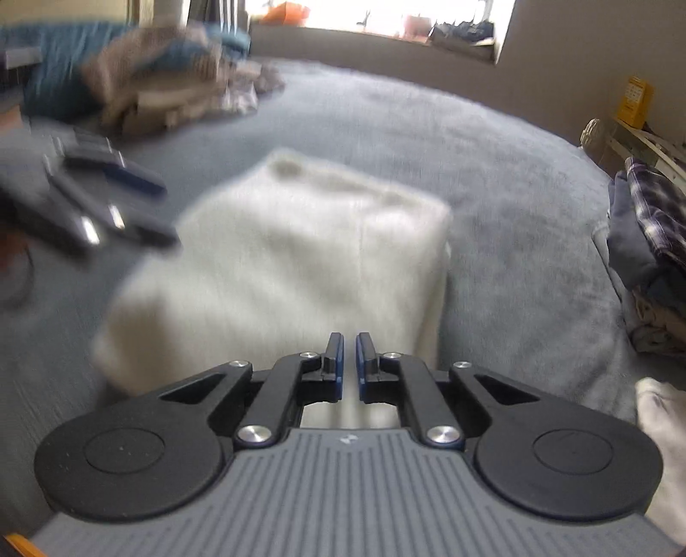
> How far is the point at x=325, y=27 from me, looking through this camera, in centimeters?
About 142.3cm.
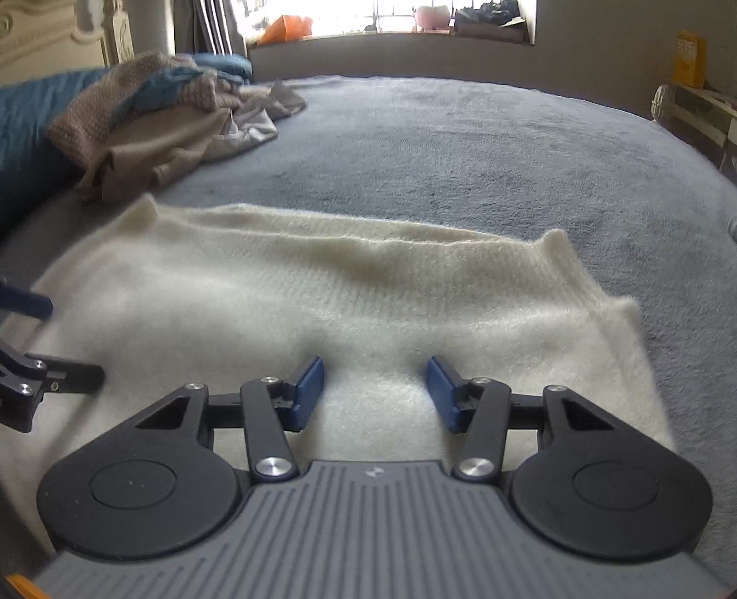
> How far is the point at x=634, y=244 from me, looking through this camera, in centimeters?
About 26.2cm.
